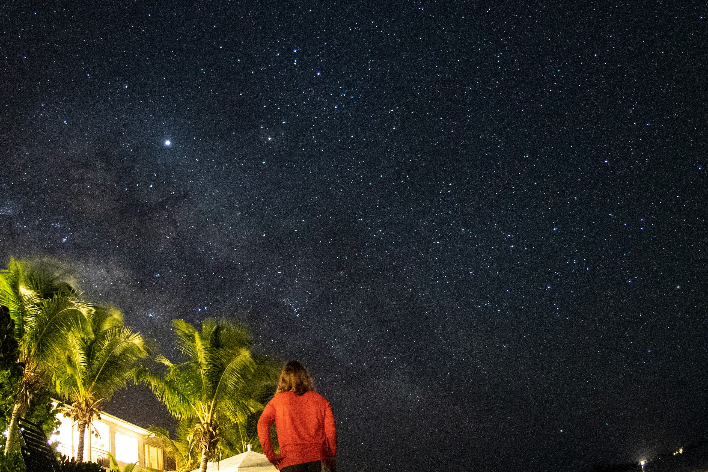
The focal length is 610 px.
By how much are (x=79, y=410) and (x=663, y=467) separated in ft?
117

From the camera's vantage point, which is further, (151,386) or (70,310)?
(151,386)

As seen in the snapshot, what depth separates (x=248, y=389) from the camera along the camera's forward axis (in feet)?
71.9

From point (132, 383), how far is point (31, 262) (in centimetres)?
743

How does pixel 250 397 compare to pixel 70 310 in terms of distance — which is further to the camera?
pixel 250 397

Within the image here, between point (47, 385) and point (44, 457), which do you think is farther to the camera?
point (47, 385)

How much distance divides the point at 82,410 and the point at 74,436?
5.67 metres

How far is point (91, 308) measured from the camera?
59.8 feet

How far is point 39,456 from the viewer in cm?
545

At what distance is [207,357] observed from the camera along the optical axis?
21255 millimetres

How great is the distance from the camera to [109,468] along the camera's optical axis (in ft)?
75.6

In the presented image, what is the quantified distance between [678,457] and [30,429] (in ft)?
197

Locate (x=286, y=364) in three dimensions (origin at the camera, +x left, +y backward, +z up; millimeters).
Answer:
(613, -5305, -1137)

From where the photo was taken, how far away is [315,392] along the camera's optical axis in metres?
5.33

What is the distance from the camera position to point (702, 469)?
22.2 meters

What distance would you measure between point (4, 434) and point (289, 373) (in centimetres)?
1175

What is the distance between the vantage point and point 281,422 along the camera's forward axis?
203 inches

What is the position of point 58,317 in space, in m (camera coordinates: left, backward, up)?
(7.61, -14.90, -2.11)

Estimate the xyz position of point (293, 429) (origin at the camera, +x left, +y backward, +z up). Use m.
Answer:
(0.53, -5.11, -1.65)

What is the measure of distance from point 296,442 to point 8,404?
32.8ft

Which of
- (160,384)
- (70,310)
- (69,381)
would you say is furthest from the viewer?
(160,384)

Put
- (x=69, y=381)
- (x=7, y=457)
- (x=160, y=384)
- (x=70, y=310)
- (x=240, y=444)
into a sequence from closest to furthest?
(x=7, y=457)
(x=70, y=310)
(x=69, y=381)
(x=160, y=384)
(x=240, y=444)

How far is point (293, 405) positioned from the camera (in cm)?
519
